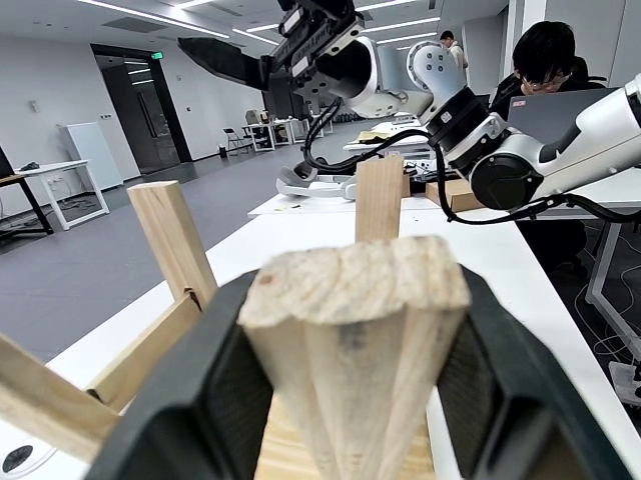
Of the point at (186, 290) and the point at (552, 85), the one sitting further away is the point at (552, 85).
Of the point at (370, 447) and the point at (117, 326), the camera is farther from the point at (117, 326).
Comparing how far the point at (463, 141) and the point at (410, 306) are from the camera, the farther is the point at (463, 141).
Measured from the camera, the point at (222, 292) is 7.3 cm away.
